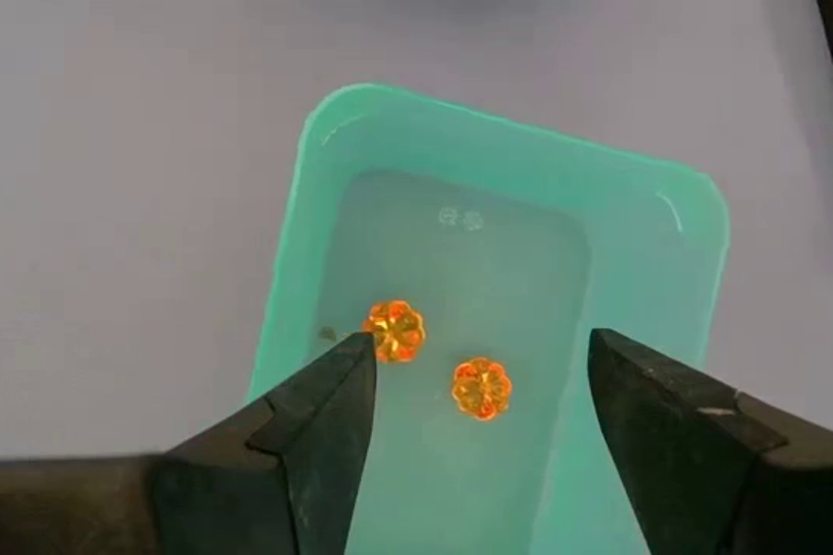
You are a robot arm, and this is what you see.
1. Looking at the image, how far left or right of the fingertips is the teal bin at pixel (403, 170)? [mm]
Left: 23 mm
2. Depth of the teal bin at pixel (403, 170) from the viewer? [mm]
Approx. 195 mm
3. Up or down, going by the wrist camera, to point the end effector at the teal bin at pixel (403, 170)?
Up
